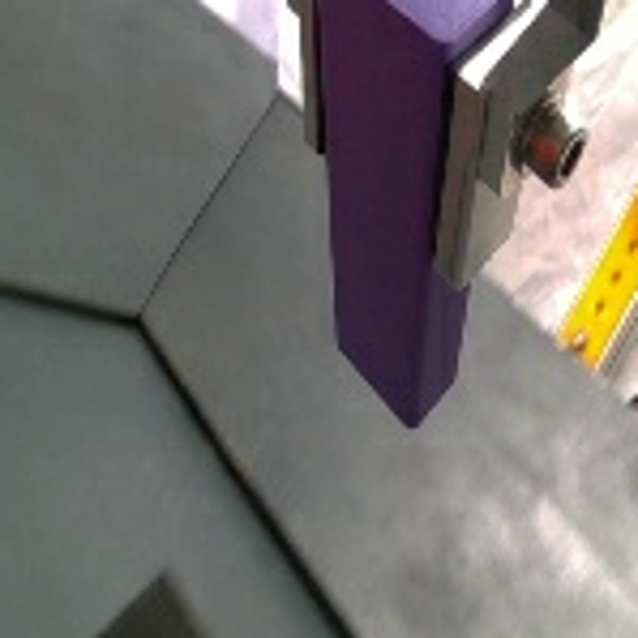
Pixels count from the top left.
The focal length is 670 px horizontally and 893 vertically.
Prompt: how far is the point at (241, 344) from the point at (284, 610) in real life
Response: 5.7 inches

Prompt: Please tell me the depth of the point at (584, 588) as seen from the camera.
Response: 13.2 inches

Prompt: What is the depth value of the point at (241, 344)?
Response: 17.3 inches

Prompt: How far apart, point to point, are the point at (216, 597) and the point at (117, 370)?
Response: 5.7 inches

